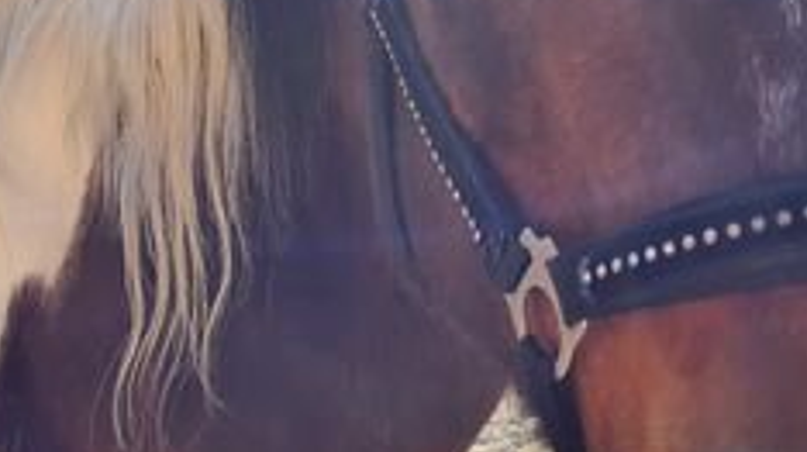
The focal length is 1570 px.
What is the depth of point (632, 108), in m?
0.584
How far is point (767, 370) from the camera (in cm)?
54.1
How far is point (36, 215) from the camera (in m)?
0.755
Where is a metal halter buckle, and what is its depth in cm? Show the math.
Location: (553, 298)
Opposite edges: (525, 226), (563, 377)
Size in pixels = sqrt((563 - 525)^2 + (377 - 226)^2) = 156 px
True size ≈ 6.0 cm
Depth = focal length * true size / size in pixels = 1570 * 6.0 / 156 = 60.4 cm
